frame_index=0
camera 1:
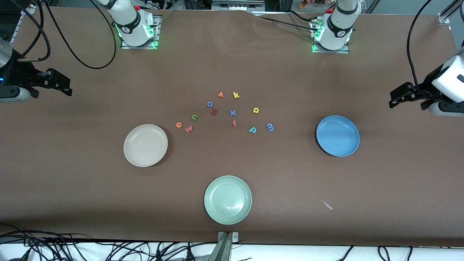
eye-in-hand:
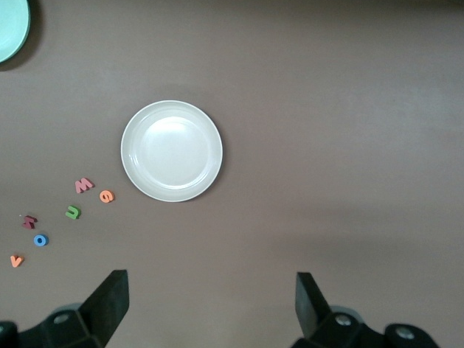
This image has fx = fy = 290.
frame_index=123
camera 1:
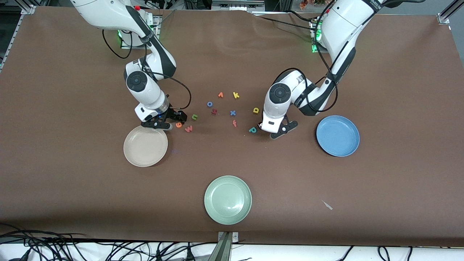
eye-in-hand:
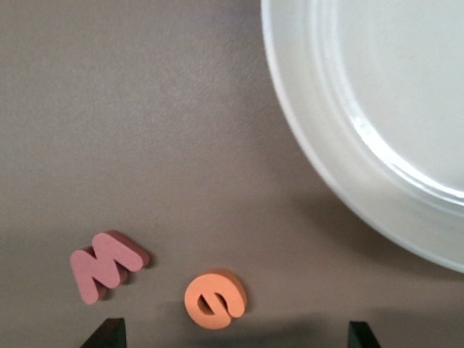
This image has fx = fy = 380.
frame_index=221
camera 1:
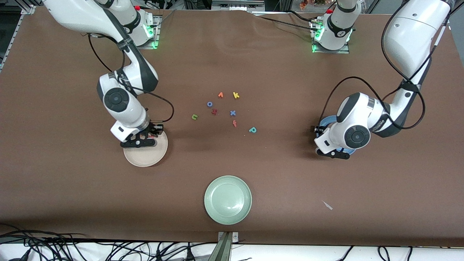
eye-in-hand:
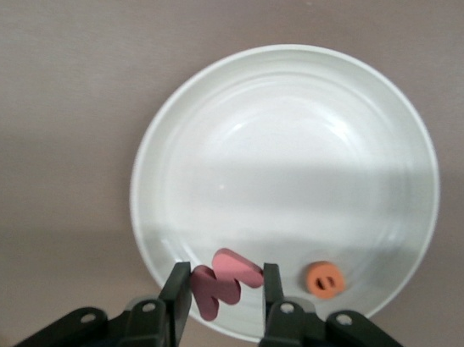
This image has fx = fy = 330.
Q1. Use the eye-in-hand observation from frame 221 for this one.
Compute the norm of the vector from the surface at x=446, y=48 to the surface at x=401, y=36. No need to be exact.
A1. 33 millimetres

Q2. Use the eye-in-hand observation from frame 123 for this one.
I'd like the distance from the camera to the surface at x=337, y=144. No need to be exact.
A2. 142 millimetres

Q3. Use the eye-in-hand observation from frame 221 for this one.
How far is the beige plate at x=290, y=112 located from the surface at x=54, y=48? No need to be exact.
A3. 161 millimetres

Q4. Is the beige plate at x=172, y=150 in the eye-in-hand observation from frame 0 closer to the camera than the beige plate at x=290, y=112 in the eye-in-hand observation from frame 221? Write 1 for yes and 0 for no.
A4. 0

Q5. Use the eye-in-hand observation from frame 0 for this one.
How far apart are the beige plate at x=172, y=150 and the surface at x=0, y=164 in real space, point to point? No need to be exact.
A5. 363 millimetres

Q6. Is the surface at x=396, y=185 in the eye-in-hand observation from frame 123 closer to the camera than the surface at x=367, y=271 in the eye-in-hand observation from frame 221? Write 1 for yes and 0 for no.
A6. 1

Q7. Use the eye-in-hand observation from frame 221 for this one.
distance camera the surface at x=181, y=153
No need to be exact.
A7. 218 millimetres

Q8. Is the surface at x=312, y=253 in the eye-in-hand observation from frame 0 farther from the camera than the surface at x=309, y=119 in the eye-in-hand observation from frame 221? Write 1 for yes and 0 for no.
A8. 1

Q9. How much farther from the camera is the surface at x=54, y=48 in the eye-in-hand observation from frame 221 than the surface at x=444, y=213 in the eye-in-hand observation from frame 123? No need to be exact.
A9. 78 millimetres

